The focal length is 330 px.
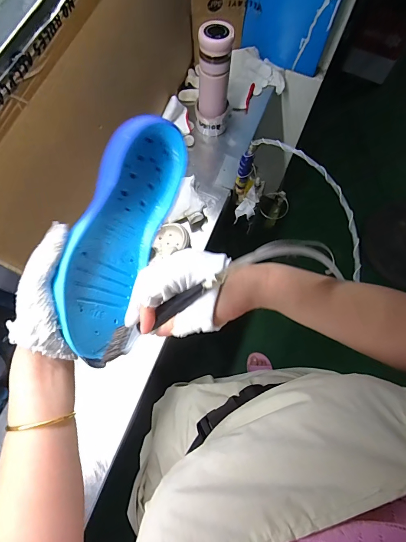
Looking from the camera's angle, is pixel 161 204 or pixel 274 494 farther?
pixel 161 204

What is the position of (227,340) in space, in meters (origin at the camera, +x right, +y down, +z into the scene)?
(0.099, 0.280, 1.330)

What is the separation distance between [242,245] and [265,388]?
970 mm

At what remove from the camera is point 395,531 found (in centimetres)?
17.5

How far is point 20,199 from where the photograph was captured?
0.442 m

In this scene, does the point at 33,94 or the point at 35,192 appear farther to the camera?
the point at 35,192

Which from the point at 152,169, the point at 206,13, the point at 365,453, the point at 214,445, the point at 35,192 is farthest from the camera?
the point at 206,13

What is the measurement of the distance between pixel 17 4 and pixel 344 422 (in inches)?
21.37

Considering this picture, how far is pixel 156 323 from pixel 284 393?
0.442 feet

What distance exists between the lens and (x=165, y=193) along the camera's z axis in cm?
37.0

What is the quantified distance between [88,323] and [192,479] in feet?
0.582

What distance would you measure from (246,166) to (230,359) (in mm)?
861

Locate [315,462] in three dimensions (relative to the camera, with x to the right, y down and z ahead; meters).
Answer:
(0.076, 0.130, 0.225)

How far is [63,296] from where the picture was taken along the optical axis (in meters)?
0.319

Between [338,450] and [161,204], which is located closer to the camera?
[338,450]

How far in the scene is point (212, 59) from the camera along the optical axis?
2.219 feet

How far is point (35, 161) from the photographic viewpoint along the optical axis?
0.450m

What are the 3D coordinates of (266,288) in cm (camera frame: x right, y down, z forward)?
(5.9, 1.6, 30.5)

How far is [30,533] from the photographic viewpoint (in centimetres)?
27.7

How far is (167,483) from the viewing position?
0.888 ft

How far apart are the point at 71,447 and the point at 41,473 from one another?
3.3cm

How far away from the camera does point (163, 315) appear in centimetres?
31.8

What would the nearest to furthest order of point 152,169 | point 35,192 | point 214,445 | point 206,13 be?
1. point 214,445
2. point 152,169
3. point 35,192
4. point 206,13
